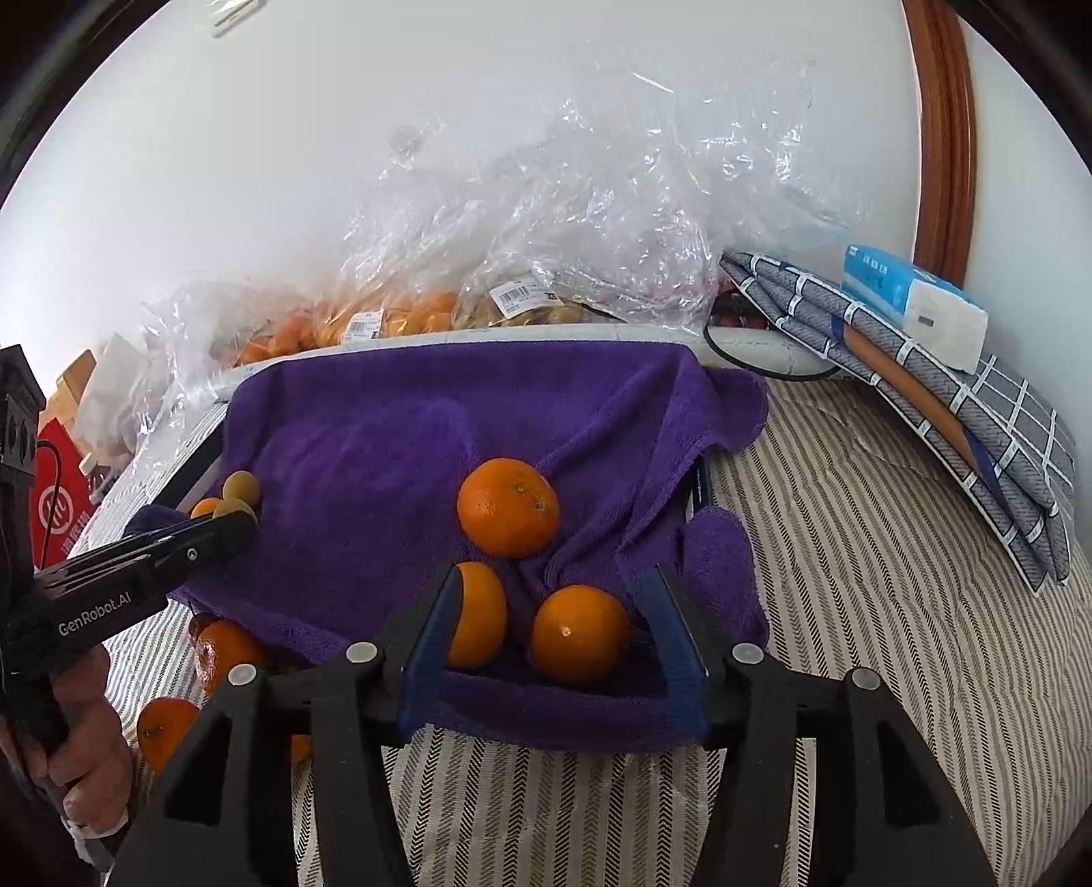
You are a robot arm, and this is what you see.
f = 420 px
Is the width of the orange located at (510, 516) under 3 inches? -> Yes
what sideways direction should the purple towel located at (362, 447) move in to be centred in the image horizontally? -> Right
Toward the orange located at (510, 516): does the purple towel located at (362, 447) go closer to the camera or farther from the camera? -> Closer
